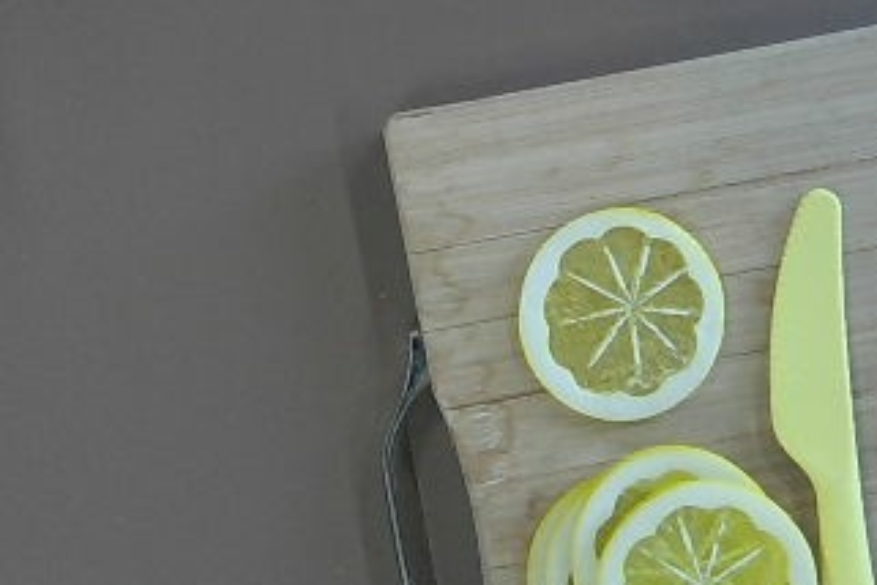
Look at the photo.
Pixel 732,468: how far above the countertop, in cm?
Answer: It's 2.5cm up.
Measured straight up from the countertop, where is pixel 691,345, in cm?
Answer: Its height is 1.7cm.
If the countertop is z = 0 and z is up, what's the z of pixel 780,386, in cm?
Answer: Its height is 1.7cm.
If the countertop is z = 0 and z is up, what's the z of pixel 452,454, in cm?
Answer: It's 0.0cm up.
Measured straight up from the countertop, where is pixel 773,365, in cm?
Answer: Its height is 1.6cm.
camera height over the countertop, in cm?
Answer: It's 37.6cm up.
